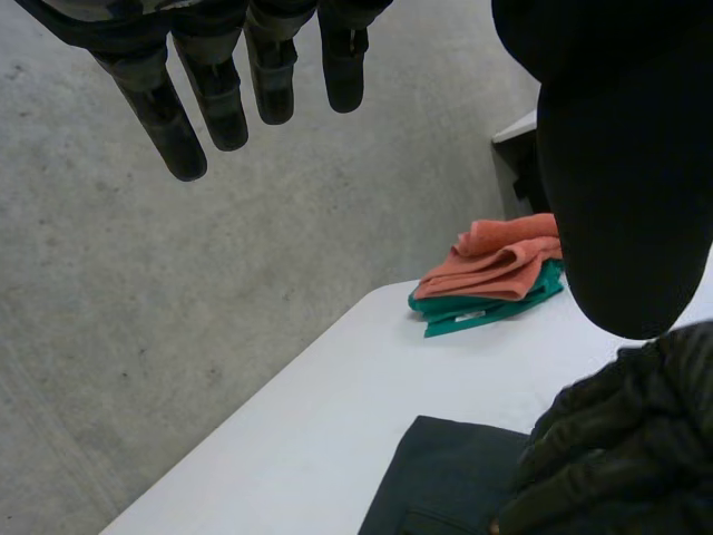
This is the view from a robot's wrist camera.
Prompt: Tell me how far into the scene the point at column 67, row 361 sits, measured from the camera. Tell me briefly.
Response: The point at column 67, row 361 appears at a camera distance of 55.7 centimeters.

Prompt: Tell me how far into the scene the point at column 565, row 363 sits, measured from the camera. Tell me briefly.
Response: The point at column 565, row 363 appears at a camera distance of 46.4 centimeters.

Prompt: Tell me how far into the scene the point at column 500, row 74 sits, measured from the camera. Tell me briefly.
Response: The point at column 500, row 74 appears at a camera distance of 191.0 centimeters.

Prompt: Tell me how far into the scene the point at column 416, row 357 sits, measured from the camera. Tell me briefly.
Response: The point at column 416, row 357 appears at a camera distance of 61.9 centimeters.

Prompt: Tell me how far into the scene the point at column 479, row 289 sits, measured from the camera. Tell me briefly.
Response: The point at column 479, row 289 appears at a camera distance of 60.8 centimeters.

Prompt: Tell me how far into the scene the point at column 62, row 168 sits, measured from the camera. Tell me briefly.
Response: The point at column 62, row 168 appears at a camera distance of 58.7 centimeters.

